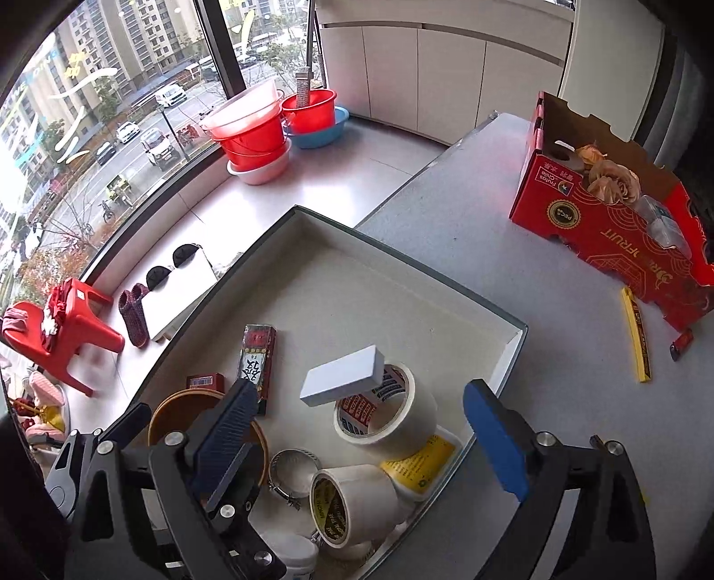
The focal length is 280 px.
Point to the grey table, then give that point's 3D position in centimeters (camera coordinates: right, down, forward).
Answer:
[513,276], at (13.5, -2.5, 21.5)

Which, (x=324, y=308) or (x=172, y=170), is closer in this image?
(x=324, y=308)

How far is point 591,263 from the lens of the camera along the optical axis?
0.21 m

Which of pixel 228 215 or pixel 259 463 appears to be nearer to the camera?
pixel 259 463

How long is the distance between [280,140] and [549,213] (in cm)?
118.8

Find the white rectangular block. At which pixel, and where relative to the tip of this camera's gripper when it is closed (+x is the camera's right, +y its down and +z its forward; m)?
[343, 375], offset (-0.009, -0.003, -0.003)

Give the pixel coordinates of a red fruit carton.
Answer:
(611, 227)

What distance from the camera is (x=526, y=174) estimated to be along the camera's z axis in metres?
0.19

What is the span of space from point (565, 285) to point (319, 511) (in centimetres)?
27.0

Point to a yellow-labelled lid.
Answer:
(421,464)

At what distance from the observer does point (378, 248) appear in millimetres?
198

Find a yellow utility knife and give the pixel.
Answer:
[636, 341]

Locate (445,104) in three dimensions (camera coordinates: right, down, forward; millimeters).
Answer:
(360, -849, 894)

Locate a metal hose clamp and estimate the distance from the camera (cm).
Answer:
(292,473), 15.7 cm

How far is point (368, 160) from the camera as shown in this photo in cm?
114.3

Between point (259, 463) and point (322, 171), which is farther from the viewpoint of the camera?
point (322, 171)

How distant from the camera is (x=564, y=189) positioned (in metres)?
0.17

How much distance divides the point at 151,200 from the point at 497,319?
1445 millimetres

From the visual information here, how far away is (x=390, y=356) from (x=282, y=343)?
8.1cm

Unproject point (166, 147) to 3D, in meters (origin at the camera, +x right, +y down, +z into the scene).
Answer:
(-0.953, -0.774, 0.937)

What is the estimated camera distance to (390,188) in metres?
1.04

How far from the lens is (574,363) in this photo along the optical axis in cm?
17.4

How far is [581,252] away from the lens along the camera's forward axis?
0.21 m
